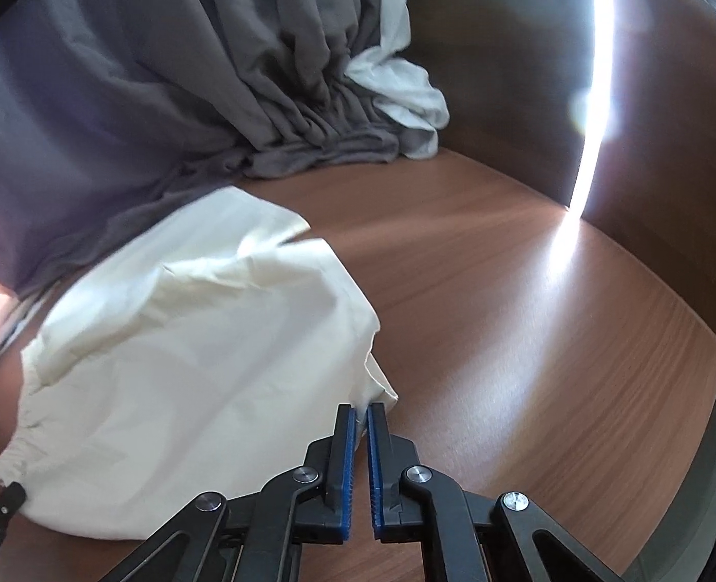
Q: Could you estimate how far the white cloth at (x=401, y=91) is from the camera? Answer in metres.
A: Its depth is about 0.381 m.
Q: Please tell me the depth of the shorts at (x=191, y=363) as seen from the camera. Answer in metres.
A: Looks like 0.200 m.
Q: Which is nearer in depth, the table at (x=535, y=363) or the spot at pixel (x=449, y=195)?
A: Going with the table at (x=535, y=363).
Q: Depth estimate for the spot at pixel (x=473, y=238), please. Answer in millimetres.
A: Maybe 283 mm.
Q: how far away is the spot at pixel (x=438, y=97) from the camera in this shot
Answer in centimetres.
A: Depth: 39.0 cm.
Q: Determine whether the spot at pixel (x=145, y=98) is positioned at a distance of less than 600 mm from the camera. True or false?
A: true
